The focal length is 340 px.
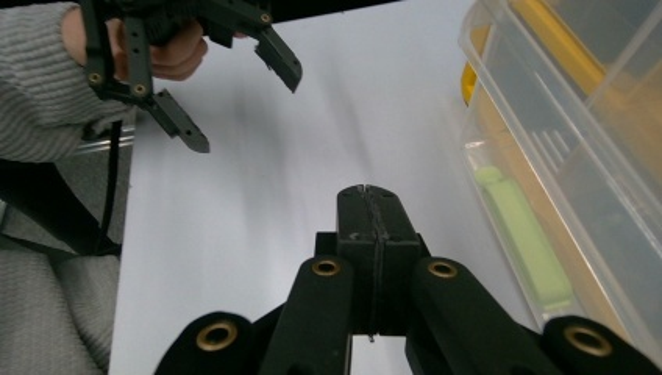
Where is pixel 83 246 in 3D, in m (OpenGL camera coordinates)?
(-0.364, -0.087, -0.497)

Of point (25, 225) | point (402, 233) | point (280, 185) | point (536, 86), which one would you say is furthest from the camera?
point (25, 225)

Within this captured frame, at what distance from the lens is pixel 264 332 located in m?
0.07

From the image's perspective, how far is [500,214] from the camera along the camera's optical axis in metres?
0.28

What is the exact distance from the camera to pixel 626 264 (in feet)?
0.63

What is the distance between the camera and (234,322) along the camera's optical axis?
0.06 metres

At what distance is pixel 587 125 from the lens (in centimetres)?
19.7

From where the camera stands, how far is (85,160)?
1.08 meters

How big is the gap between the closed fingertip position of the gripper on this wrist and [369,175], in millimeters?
201

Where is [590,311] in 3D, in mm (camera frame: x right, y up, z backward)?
(176, -84, -227)

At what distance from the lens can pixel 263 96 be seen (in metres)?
0.37

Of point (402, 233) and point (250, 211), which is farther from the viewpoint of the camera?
point (250, 211)

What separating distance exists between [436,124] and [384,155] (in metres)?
0.07

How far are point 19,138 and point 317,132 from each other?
25.5 centimetres

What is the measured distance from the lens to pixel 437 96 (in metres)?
0.36

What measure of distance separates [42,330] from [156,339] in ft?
0.43

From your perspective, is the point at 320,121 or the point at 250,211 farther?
the point at 320,121

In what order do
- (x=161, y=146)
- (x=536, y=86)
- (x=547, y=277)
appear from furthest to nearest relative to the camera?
(x=161, y=146) > (x=547, y=277) > (x=536, y=86)

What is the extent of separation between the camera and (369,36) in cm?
40.8

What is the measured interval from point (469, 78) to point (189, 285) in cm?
30.8

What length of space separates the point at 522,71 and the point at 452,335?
245 mm

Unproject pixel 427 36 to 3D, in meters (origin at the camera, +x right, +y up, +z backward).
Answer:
(0.115, 0.180, -0.404)

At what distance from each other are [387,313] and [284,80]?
0.19 metres

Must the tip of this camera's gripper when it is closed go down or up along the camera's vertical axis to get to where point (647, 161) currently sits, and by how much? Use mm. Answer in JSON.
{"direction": "up", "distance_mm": 19}

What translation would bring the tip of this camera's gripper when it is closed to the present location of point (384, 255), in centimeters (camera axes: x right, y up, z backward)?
(0.4, -1.0, 3.0)

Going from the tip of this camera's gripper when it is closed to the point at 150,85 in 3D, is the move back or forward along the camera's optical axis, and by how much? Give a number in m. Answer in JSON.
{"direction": "forward", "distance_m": 0.084}

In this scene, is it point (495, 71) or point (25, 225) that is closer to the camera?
point (495, 71)
